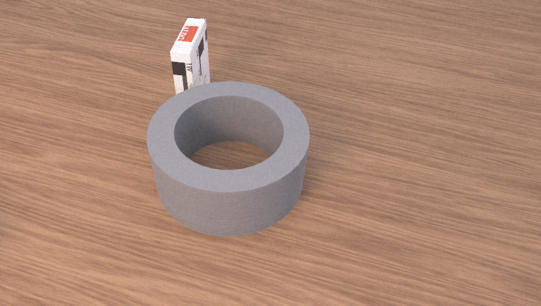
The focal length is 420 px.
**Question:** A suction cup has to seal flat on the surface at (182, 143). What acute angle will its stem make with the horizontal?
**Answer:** 0°

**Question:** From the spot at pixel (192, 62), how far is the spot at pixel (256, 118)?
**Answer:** 7 centimetres

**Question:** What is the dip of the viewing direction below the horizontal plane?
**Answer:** 46°

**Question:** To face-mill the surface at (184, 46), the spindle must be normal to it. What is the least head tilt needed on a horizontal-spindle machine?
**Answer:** 90°

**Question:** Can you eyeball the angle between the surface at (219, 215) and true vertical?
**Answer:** 0°

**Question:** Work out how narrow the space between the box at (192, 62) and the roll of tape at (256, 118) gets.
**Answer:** 1 centimetre

